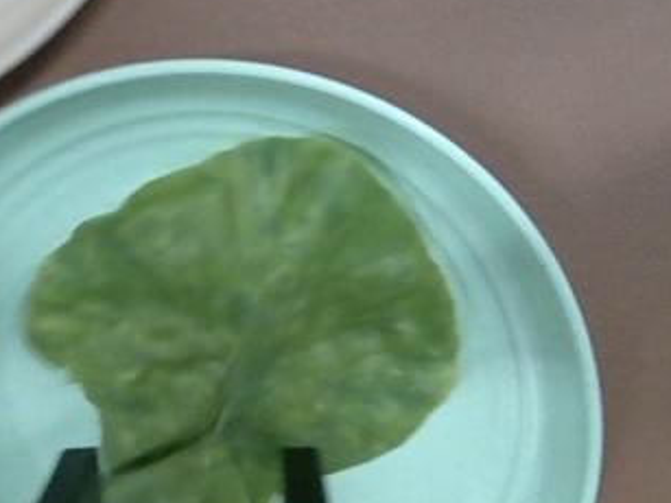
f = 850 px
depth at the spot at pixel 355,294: 214 millimetres.
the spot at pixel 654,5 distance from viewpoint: 219 millimetres.
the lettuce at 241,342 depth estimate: 216 millimetres.
